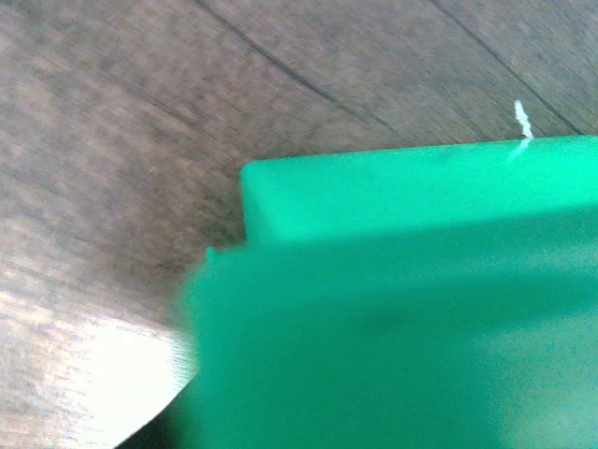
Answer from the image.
**Question:** Tell me the distance from the camera to the point at (29,253).
A: 15.8cm
B: 8.1cm
C: 31.0cm
**Answer:** B

**Question:** Tell me the distance from the camera to the point at (57,311).
A: 5.8cm
B: 19.0cm
C: 12.8cm
D: 8.6cm
**Answer:** D

**Question:** Tell me the distance from the camera to the point at (53,100).
A: 7.3cm
B: 14.1cm
**Answer:** A

